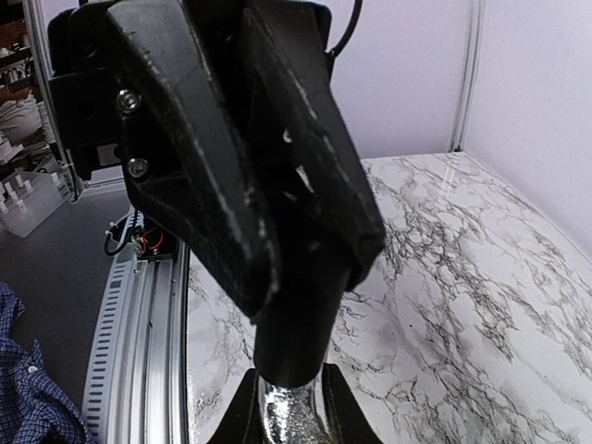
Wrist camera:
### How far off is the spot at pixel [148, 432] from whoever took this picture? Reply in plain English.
Estimated at 26.3 cm.

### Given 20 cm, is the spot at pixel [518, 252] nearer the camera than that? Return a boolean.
false

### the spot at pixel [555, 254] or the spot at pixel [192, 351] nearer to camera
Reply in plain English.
Looks like the spot at pixel [192, 351].

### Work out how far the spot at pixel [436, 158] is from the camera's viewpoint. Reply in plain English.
Maybe 73.9 cm.

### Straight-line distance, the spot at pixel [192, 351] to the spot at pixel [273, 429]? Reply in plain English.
I'd say 32.5 cm.

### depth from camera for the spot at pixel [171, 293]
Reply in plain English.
The spot at pixel [171, 293] sits about 42.5 cm away.

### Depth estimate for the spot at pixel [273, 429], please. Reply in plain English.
Somewhere near 6.2 cm.

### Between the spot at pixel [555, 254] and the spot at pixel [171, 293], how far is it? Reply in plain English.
Roughly 65.9 cm.

